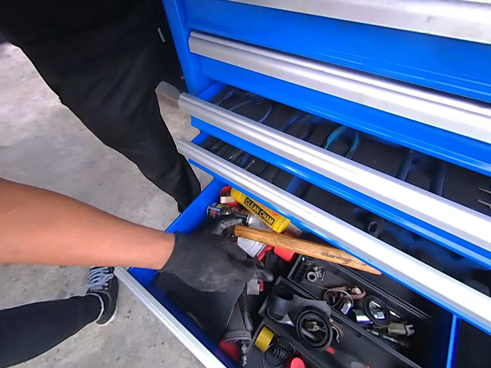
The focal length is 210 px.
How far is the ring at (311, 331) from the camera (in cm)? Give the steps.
Edges: (314, 307), (314, 349)
Physical span ≈ 8.6 cm
Span in pixels = 349 − 307 = 42 px
Distance = focal length × physical span ÷ span in pixels = 210 × 8.6 ÷ 42 = 43.0 cm
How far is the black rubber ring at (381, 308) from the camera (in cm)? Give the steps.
Edges: (365, 296), (388, 325)
Physical span ≈ 7.8 cm
Span in pixels = √((388 − 365)² + (325 − 296)²) = 37 px
Distance = focal length × physical span ÷ span in pixels = 210 × 7.8 ÷ 37 = 44.3 cm
